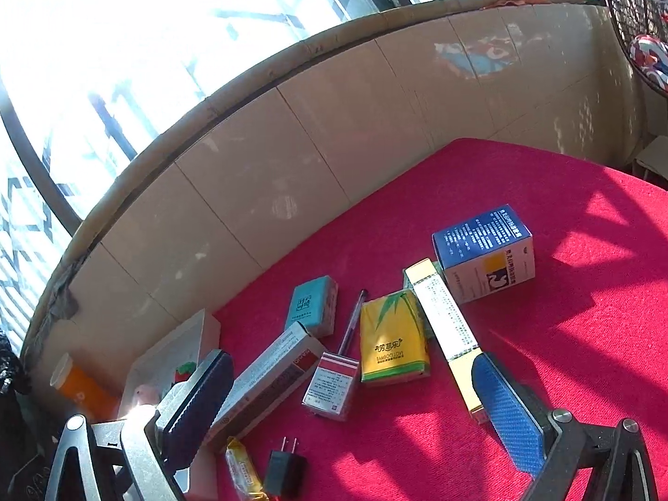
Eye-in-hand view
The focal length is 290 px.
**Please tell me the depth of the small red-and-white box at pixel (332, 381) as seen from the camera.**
Its depth is about 219 millimetres.

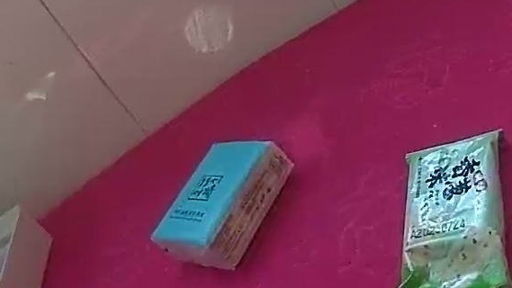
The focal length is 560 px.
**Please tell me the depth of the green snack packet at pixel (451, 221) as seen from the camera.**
Its depth is about 225 millimetres.

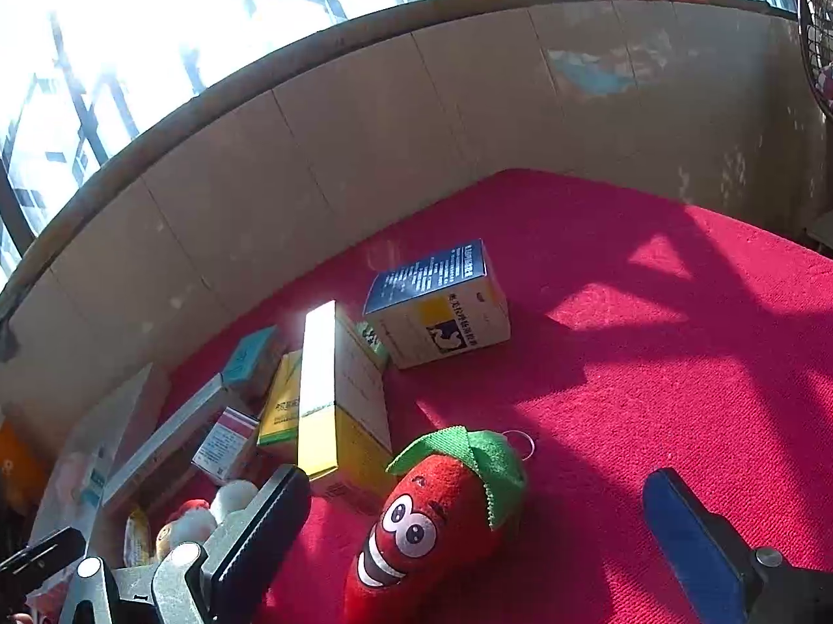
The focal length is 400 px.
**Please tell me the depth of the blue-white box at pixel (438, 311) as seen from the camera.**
Its depth is about 237 millimetres.

